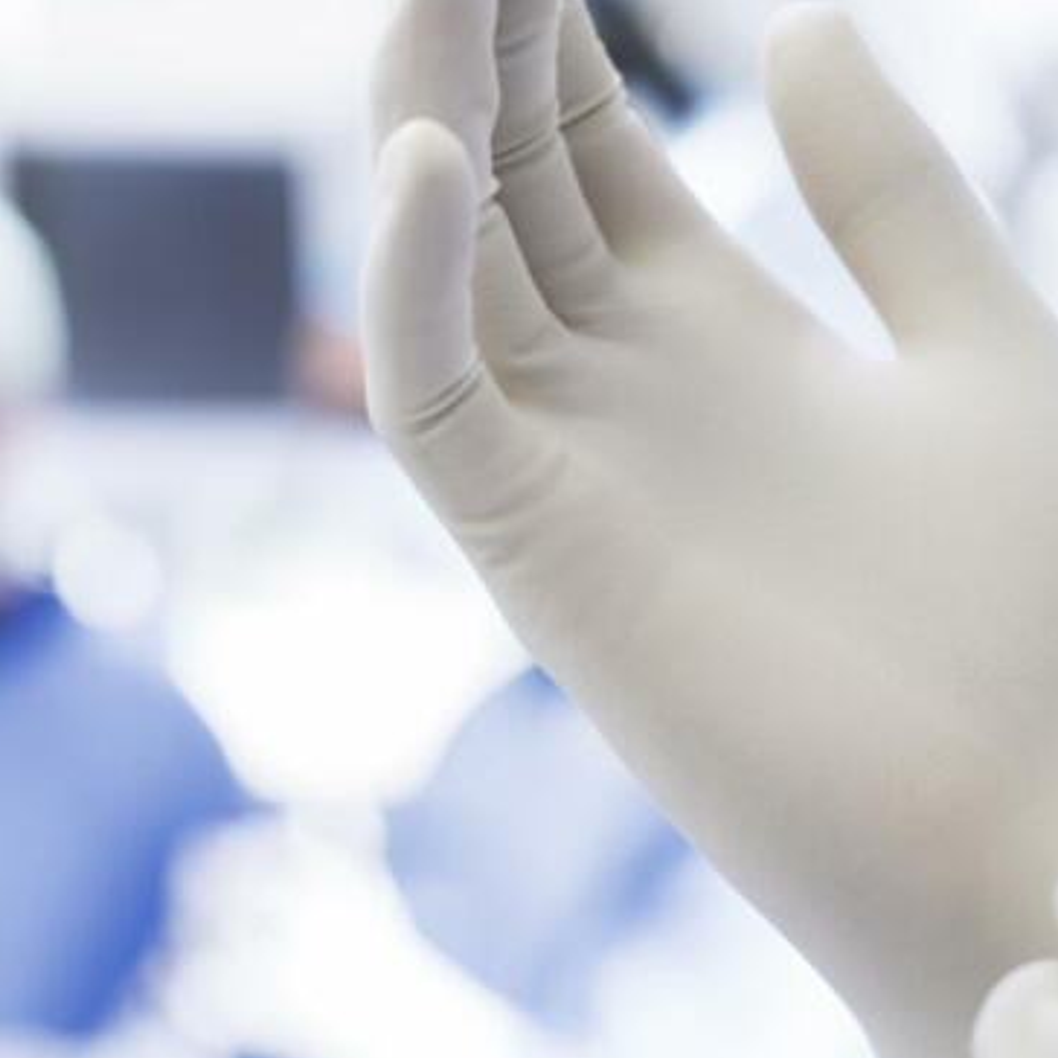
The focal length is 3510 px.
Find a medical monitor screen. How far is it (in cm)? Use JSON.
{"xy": [170, 271], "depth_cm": 342.2}
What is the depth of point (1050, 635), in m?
1.38
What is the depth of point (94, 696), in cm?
289.6
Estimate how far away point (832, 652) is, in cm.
136.9
